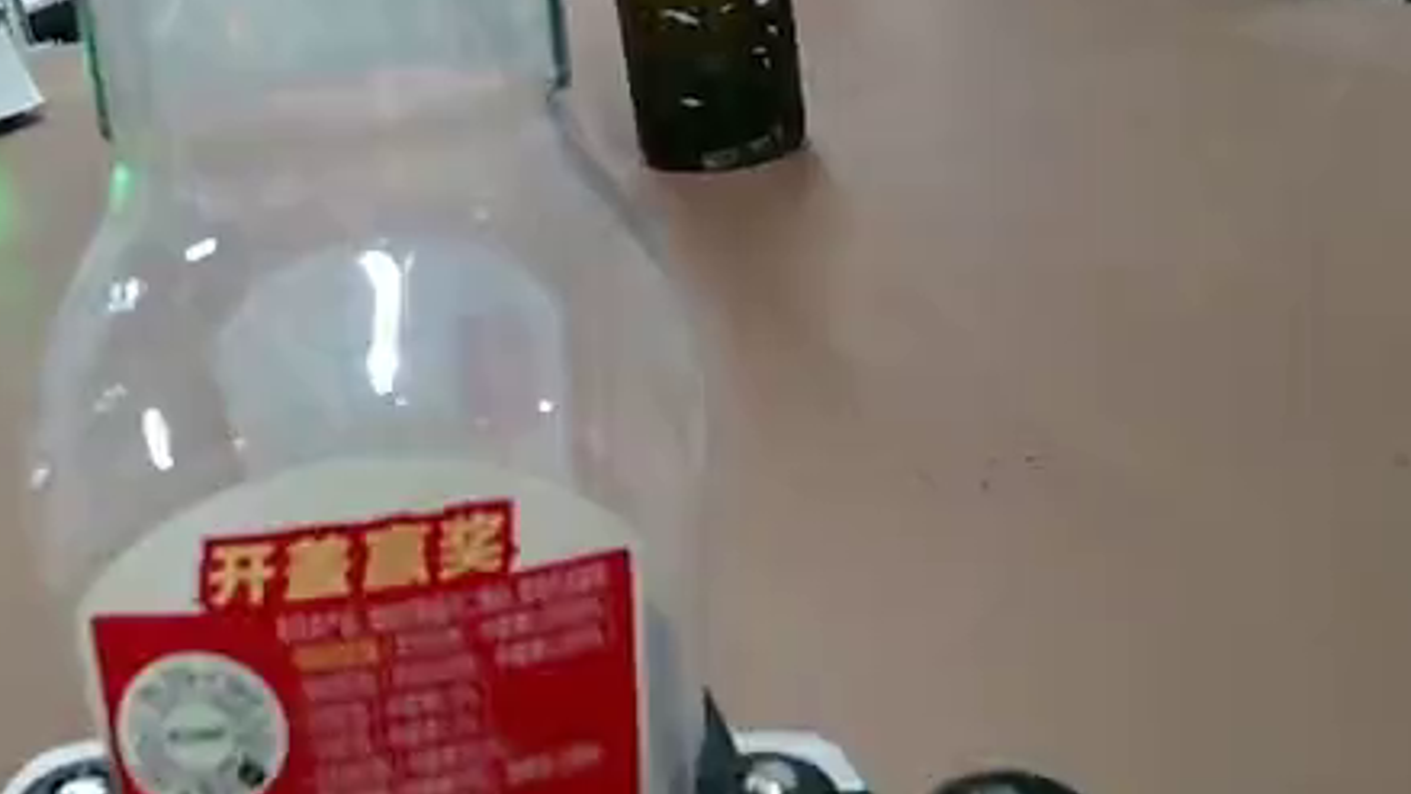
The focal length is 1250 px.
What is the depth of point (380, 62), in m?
0.102
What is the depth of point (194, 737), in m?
0.088
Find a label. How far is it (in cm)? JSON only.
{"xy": [374, 708], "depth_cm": 8.9}
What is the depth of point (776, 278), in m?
0.465
